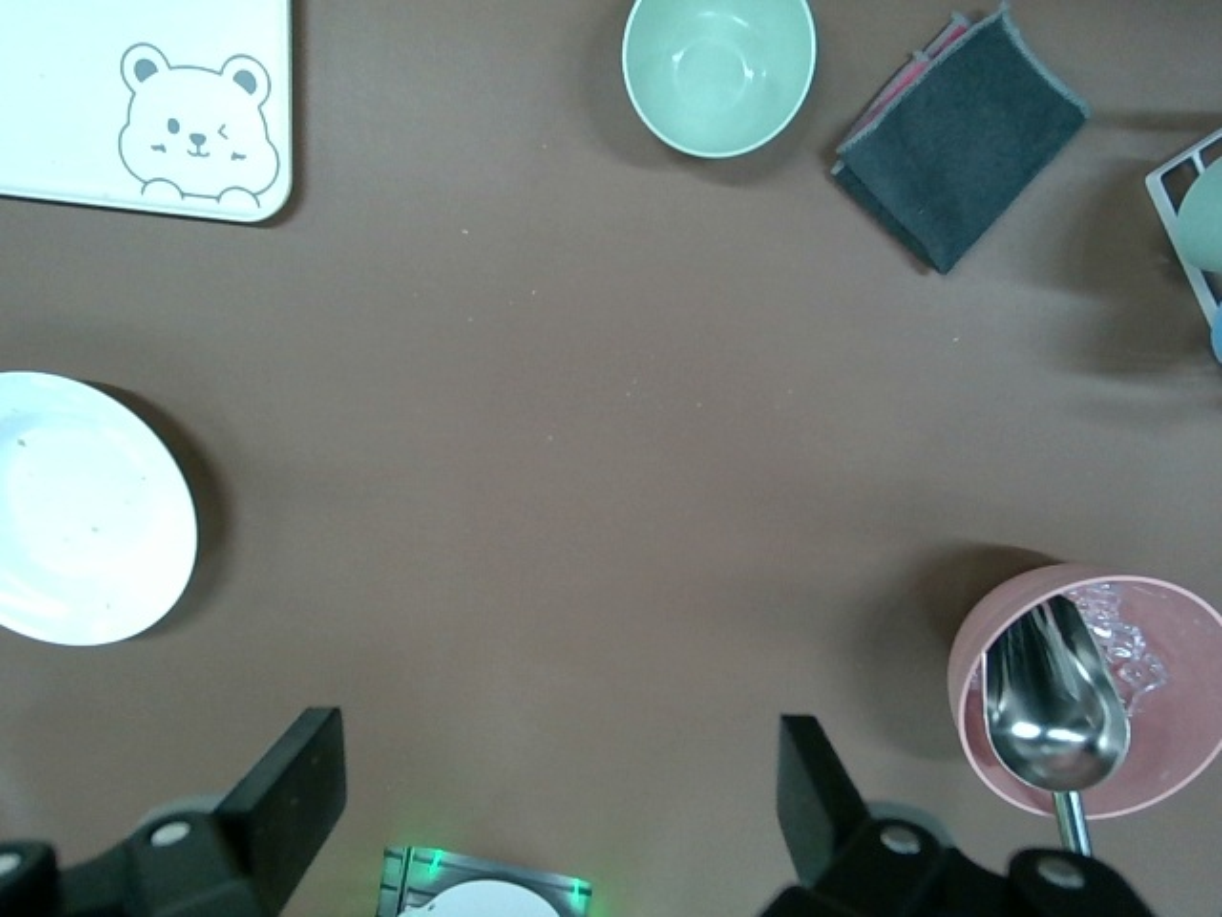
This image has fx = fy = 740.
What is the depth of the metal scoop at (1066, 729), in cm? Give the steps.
Real size: about 9.7 cm
Edges: (1003, 762), (1120, 701)
Apparent size = sqrt((1120 - 1003)^2 + (762 - 701)^2) = 132 px
Depth = focal length * real size / apparent size = 740 * 9.7 / 132 = 54.4 cm
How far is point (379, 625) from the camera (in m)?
0.622
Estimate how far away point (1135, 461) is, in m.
0.566
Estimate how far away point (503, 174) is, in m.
0.526
